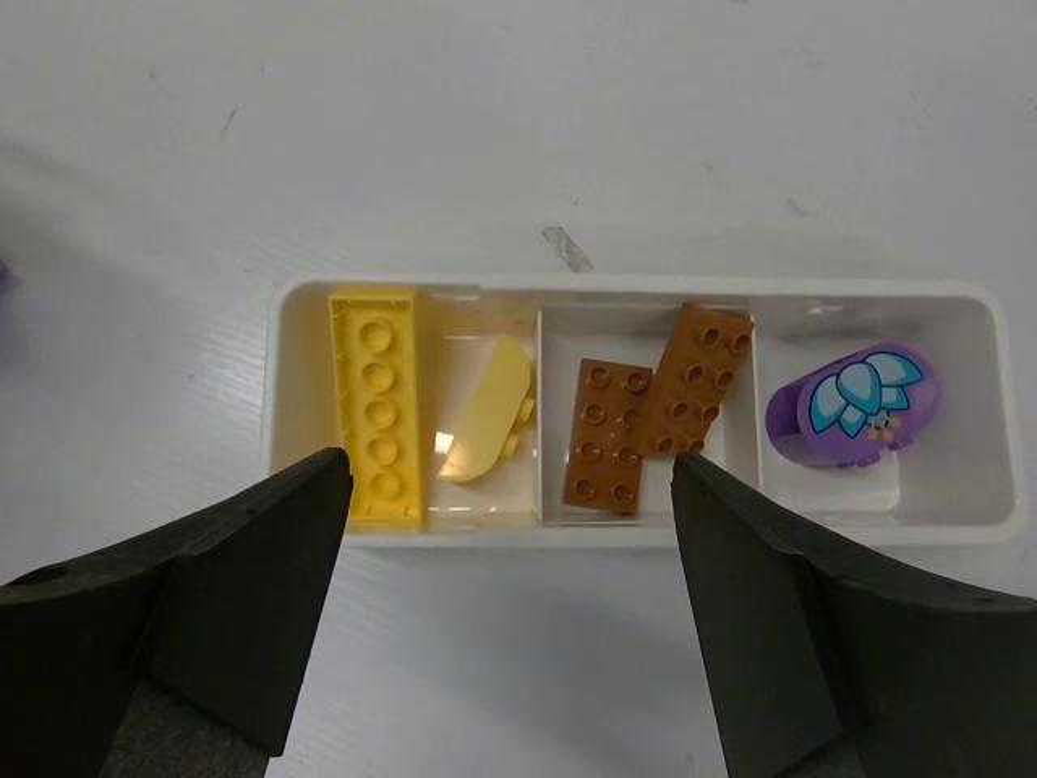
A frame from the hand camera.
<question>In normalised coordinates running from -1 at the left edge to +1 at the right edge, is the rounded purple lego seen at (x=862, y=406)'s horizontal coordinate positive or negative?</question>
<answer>positive</answer>
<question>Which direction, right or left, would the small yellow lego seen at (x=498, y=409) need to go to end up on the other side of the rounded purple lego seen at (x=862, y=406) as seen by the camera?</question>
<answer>right</answer>
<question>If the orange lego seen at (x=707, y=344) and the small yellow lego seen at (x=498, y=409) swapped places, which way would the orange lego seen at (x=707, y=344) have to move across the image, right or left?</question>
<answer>left</answer>
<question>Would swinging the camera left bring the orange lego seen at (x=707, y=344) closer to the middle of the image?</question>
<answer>no</answer>
